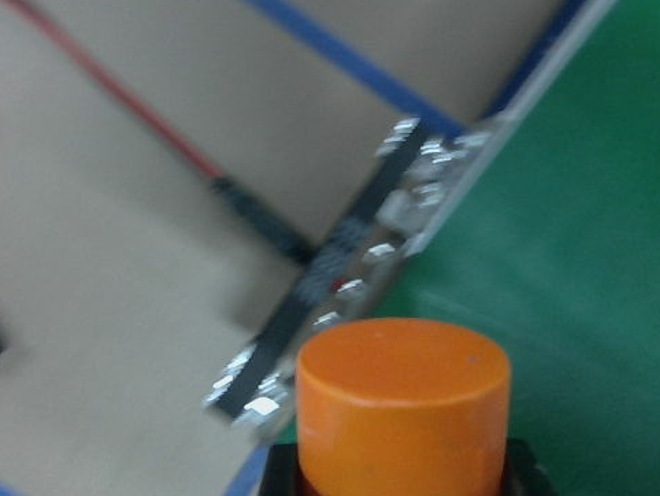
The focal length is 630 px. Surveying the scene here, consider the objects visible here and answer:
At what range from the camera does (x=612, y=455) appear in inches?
8.44

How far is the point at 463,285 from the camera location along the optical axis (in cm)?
20.9

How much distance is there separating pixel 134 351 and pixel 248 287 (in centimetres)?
5.8

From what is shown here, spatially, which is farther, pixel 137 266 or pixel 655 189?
pixel 137 266

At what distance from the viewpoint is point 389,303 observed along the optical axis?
0.686ft

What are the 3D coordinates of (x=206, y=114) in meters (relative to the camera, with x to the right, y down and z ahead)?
(-0.053, -0.057, 0.273)

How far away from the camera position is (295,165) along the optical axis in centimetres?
27.6

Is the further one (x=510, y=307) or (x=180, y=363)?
(x=180, y=363)

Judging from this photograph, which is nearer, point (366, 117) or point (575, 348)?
point (575, 348)

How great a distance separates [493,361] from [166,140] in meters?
0.186

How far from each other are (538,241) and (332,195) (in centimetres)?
9.9

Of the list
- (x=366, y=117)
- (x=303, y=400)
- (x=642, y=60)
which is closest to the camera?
(x=303, y=400)

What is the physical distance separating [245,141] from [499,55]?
116 mm

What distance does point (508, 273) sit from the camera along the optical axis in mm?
209

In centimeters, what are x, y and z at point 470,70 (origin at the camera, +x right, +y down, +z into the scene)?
(6.1, -7.7, 27.4)

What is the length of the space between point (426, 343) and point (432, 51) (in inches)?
6.56

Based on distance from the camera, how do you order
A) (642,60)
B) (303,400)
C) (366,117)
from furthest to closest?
1. (366,117)
2. (642,60)
3. (303,400)

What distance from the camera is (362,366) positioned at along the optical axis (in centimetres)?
13.5

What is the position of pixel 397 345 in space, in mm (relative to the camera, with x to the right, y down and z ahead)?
(15, 22, 145)

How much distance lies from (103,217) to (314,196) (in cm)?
9.1

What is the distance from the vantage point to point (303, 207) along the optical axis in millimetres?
277

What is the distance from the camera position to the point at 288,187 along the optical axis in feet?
0.907

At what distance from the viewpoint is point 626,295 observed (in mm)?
210
